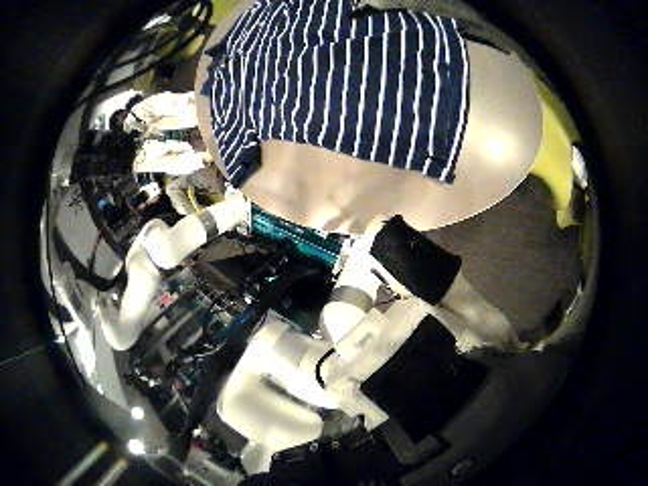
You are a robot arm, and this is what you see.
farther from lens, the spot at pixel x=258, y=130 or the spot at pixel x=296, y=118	the spot at pixel x=258, y=130
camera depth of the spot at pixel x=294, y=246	0.489 metres
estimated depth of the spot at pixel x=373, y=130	0.195 metres
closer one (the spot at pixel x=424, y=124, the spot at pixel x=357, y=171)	the spot at pixel x=424, y=124
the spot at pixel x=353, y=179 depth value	0.253 metres
